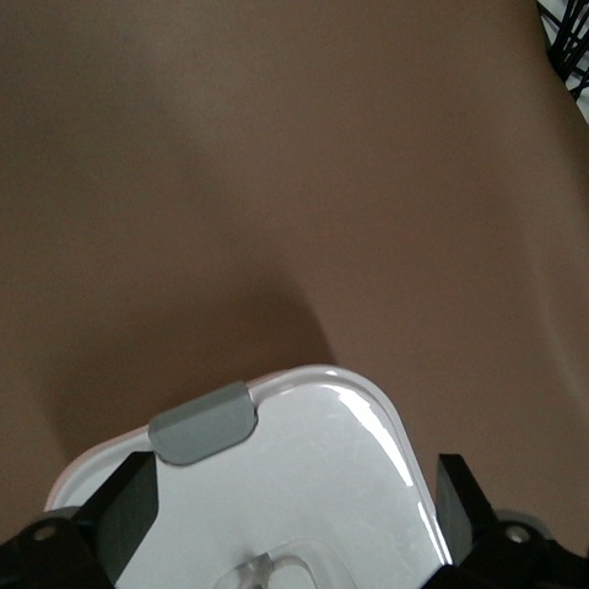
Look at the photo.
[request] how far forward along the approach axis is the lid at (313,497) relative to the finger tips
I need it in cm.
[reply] 14.1 cm
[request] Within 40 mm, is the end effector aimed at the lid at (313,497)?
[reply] no
